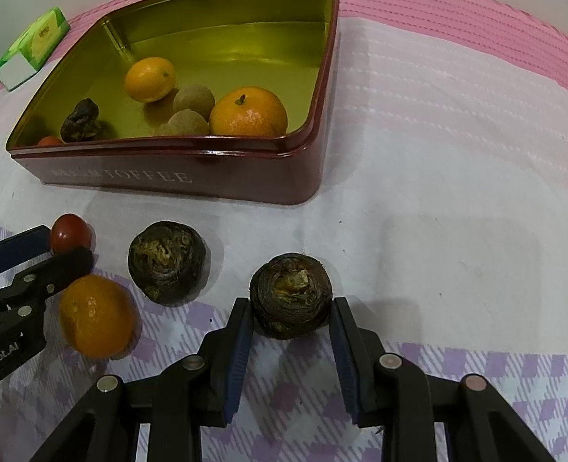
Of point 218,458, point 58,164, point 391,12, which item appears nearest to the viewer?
point 218,458

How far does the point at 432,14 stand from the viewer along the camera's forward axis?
0.670 ft

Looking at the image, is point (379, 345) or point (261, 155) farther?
point (261, 155)

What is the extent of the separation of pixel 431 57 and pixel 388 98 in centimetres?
7.1

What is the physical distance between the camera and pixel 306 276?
0.370 feet

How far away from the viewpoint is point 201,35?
0.219 m

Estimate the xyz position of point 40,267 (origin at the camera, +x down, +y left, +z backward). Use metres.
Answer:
(0.018, 0.122, -0.108)

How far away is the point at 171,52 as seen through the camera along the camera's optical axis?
217mm

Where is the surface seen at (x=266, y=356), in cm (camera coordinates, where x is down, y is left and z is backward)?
(5.6, 0.8, -12.2)

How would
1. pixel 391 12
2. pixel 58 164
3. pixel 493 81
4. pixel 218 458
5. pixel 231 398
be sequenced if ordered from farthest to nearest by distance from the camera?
pixel 391 12, pixel 493 81, pixel 58 164, pixel 218 458, pixel 231 398

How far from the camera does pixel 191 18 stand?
0.690 feet

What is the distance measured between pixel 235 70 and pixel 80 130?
4.92 inches

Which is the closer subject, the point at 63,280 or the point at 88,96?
the point at 63,280

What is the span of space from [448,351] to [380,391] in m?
0.067

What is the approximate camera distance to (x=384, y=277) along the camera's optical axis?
0.129 metres

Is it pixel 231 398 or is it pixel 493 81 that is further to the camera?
pixel 493 81

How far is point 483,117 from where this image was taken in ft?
0.510

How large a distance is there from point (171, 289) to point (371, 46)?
8.49 inches

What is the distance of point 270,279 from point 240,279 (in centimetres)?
2.8

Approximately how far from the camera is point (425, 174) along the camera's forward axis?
0.145 metres

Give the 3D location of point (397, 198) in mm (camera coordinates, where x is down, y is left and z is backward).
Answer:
(-17, -58, -142)

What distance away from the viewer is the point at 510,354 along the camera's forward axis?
0.105 m

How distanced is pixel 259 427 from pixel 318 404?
2.9cm
